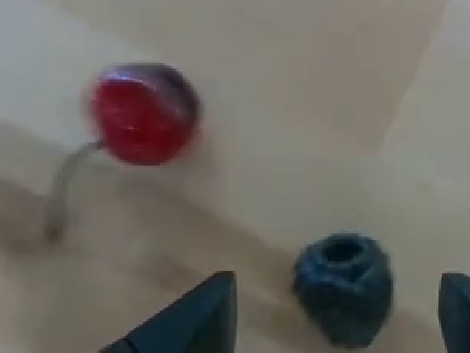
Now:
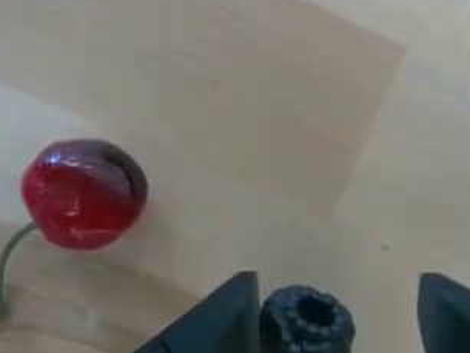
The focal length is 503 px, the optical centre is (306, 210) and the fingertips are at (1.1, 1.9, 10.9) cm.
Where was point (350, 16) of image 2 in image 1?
out of view
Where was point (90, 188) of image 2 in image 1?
[151, 103]
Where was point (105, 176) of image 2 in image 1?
[166, 93]
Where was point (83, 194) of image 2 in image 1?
[143, 113]
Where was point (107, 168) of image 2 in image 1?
[167, 87]
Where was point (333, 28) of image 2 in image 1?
out of view
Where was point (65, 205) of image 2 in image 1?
[126, 121]
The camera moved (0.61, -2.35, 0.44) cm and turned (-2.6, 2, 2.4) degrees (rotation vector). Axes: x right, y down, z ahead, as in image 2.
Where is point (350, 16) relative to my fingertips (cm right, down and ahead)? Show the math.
Match in image 1: out of view, so can't triangulate
Depth by eye ≈ 12.6 cm
Right of the camera = (x - centre x) · depth / focal length = (350 - 306) · 12.6 / 503 = 1.1 cm
Down from the camera = (y - centre y) · depth / focal length = (16 - 210) · 12.6 / 503 = -4.9 cm
From the fingertips = (right, down, depth) - fingertips = (1.1, -4.9, 12.6) - (1.1, 1.9, 10.9) = (0.0, -6.8, 1.7) cm
Between the fingers? no
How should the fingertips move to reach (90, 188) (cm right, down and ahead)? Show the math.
Match in image 1: (151, 103)
Lens distortion: small
Without the rotation = (151, 103) rotated by (2.6, -2, -2.4) degrees = (125, 85)
Disparity in y = 85 - 188 = -103 px
Pixels from centre = 85 - 210 = -125 px
Depth = (focal length · move down - pixels from centre · move ahead) / disparity = (503 · (-2.35) - (-125) · 0.44) / (-103) = (-1182.05 - (-55)) / (-103) = -1127.05 / (-103) = 10.9 cm
Right of the camera = (x - centre x) · depth / focal length = (90 - 306) · 10.9 / 503 = -4.7 cm
Down from the camera = (y - centre y) · depth / focal length = (188 - 210) · 10.9 / 503 = -0.5 cm
From the fingertips = (right, down, depth) - fingertips = (-4.7, -0.5, 10.9) - (1.1, 1.9, 10.9) = (-5.8, -2.4, 0.0) cm
Between the fingers? no
